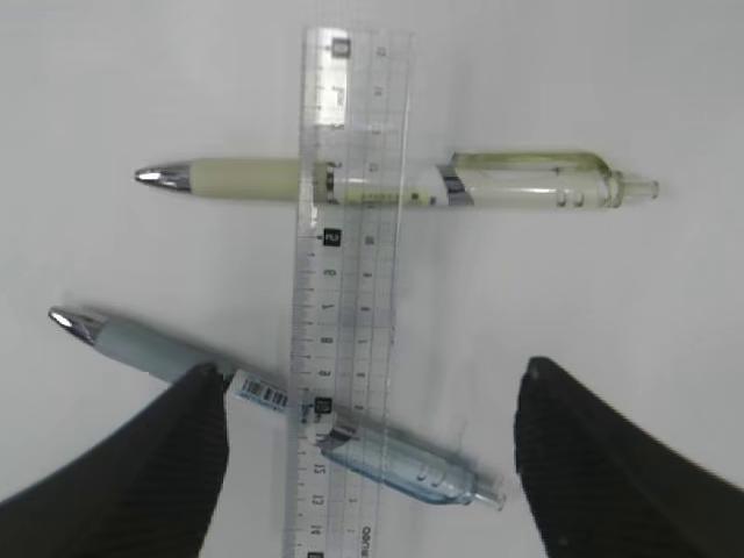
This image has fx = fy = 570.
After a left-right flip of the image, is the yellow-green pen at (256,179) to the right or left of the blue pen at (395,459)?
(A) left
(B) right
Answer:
(B)
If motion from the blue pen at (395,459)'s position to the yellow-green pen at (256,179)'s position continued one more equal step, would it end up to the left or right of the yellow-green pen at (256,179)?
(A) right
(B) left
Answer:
(B)
